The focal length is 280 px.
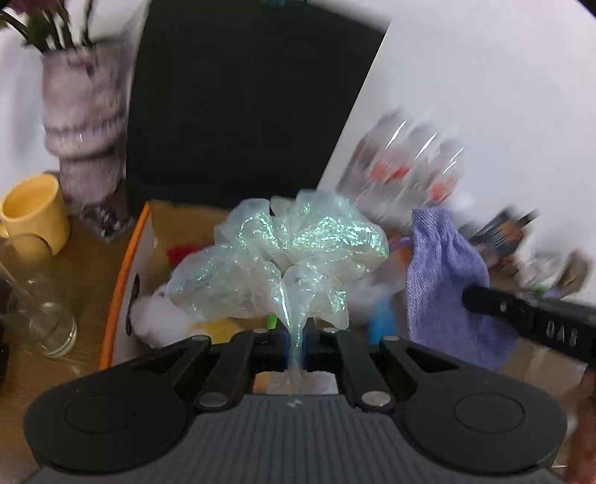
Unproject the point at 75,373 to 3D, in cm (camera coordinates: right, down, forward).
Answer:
(-21.4, 12.0, 18.5)

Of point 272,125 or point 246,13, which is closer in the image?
point 246,13

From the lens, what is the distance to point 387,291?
1.151 ft

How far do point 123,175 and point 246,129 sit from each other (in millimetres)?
249

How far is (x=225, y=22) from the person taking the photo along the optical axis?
19.6 centimetres

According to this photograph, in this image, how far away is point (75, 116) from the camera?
0.720 feet

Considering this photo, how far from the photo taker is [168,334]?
0.21 metres

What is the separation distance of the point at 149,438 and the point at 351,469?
0.129 ft

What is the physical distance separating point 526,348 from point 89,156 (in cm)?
82.9

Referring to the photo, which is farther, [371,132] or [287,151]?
[371,132]

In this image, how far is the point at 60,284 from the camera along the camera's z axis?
0.780 ft

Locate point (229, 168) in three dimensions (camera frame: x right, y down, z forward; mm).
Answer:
(-81, -97, 318)

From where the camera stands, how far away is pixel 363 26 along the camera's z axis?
21.0cm

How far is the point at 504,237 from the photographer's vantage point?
0.42 m

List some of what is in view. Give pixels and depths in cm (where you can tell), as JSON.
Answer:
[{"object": "clear glass", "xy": [40, 316]}, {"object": "yellow mug", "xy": [34, 214]}, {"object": "open cardboard box", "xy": [123, 283], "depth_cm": 20.0}, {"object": "iridescent translucent organza bag", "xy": [286, 257], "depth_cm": 13.6}]

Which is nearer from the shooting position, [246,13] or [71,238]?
[246,13]

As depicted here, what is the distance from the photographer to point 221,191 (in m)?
0.34

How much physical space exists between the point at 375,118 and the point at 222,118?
250 mm
